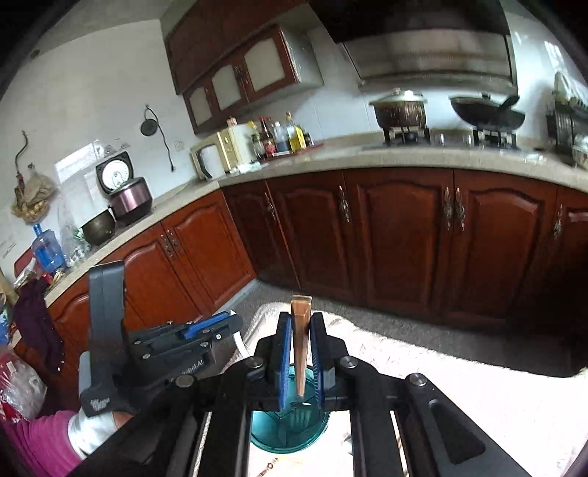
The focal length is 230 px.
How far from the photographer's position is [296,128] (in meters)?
1.140

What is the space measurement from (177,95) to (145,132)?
443 mm

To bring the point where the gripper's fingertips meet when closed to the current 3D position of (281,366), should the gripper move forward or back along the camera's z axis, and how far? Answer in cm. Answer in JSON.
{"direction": "back", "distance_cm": 4.9}

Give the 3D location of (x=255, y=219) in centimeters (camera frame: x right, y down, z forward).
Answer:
(-23.6, -22.4, 124.7)

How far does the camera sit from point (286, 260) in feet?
4.261

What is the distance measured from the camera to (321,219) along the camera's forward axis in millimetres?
987

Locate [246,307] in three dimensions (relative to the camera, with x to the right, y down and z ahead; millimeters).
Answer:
(-340, 325, 1453)

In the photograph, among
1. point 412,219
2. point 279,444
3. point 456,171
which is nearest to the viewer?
point 279,444

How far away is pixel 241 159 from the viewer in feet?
4.425

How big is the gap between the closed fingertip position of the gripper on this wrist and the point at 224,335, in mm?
111

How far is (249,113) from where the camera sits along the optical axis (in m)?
1.449

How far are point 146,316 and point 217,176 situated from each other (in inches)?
37.64

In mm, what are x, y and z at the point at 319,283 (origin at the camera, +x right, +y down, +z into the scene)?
(121, 136, 1253)

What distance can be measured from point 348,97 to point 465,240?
3.348 feet

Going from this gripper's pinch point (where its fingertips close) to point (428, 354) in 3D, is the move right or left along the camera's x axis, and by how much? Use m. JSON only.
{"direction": "right", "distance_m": 0.212}

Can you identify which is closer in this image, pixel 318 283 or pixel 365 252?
pixel 365 252

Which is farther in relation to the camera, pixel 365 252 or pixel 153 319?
pixel 153 319

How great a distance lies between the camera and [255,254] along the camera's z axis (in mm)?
1465

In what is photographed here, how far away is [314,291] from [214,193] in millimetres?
839

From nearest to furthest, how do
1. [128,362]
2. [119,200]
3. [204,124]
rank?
1. [128,362]
2. [119,200]
3. [204,124]

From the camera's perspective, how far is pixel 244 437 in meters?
0.048

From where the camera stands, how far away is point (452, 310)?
0.808 meters

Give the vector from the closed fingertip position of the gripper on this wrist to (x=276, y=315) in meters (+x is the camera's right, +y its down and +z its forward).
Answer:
(-0.050, 0.091, 0.369)

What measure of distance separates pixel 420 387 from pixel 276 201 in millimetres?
1078

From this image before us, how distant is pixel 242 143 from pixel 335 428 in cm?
152.7

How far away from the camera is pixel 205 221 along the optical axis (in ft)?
4.027
